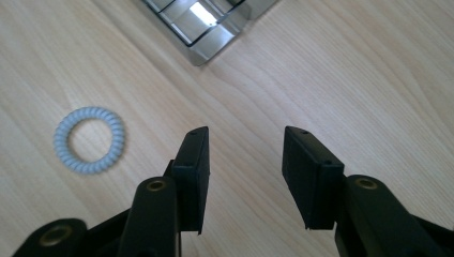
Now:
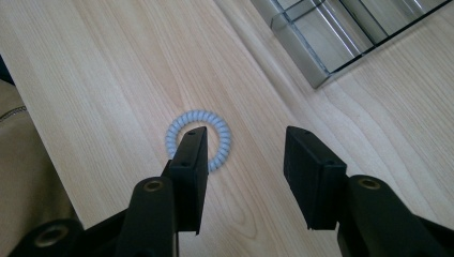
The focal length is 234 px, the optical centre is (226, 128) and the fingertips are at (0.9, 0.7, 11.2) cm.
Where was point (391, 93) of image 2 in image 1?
[270, 59]
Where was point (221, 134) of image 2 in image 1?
[112, 126]
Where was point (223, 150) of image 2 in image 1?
[116, 143]
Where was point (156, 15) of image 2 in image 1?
[26, 18]
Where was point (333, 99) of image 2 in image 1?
[219, 73]
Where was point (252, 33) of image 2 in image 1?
[130, 23]
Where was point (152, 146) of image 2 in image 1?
[43, 154]
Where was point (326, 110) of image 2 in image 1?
[214, 85]
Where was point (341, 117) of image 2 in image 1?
[229, 89]
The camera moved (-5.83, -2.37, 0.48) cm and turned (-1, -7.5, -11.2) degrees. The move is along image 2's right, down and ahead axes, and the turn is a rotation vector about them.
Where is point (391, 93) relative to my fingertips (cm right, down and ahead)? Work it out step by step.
Same point in image 1: (270, 59)
Lens distortion: small
Corrected for the turn = (270, 59) rotated by (1, 7.5, 11.2) degrees = (317, 65)
Shift in x = 317 - 391 = -74 px
Pixels from centre = 317 - 226 = 91 px
Depth = (focal length × move right - pixels from centre × move ahead) / shift = (234 × (-5.83) - 91 × 0.48) / (-74) = (-1364.22 - 43.68) / (-74) = -1407.9 / (-74) = 19.0 cm
Right of the camera ≈ 13.6 cm
Down from the camera ≈ -2.8 cm
From the fingertips = (right, down, depth) - fingertips = (13.6, -2.8, 19.0) - (0.9, 0.7, 11.2) = (12.7, -3.5, 7.8) cm
Would closing now pinch that exact spot? no
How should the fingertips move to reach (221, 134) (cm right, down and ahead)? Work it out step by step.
Same point in image 1: (112, 126)
Lens distortion: small
Corrected for the turn = (112, 126) rotated by (1, 7.5, 11.2) degrees = (150, 104)
Shift in x = 150 - 221 = -71 px
Pixels from centre = 150 - 226 = -76 px
Depth = (focal length × move right - pixels from centre × move ahead) / shift = (234 × (-5.83) - (-76) × 0.48) / (-71) = (-1364.22 - (-36.48)) / (-71) = -1327.74 / (-71) = 18.7 cm
Right of the camera = (x - centre x) × depth / focal length = (221 - 226) × 18.7 / 234 = -0.4 cm
Down from the camera = (y - centre y) × depth / focal length = (134 - 128) × 18.7 / 234 = 0.5 cm
From the fingertips = (right, down, depth) - fingertips = (-0.4, 0.5, 18.7) - (0.9, 0.7, 11.2) = (-1.3, -0.2, 7.5) cm
Would closing now pinch that exact spot? no
